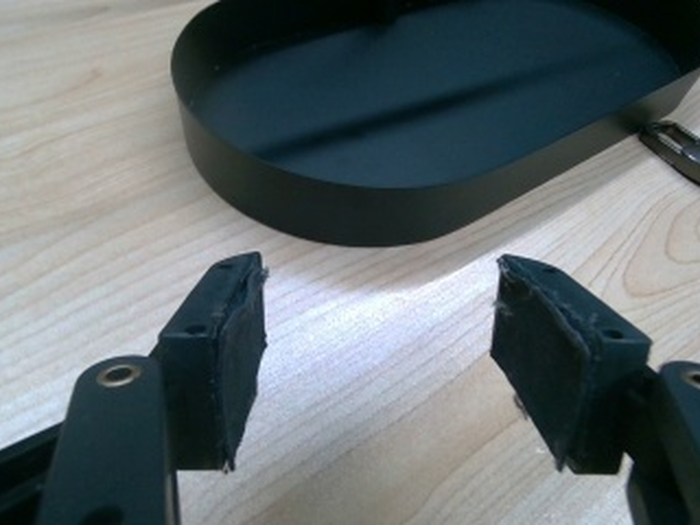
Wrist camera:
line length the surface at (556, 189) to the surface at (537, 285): 0.135 m
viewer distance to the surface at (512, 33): 0.282 m
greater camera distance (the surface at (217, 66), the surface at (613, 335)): the surface at (217, 66)
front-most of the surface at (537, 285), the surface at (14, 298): the surface at (537, 285)
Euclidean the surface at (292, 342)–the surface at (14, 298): 0.090 m
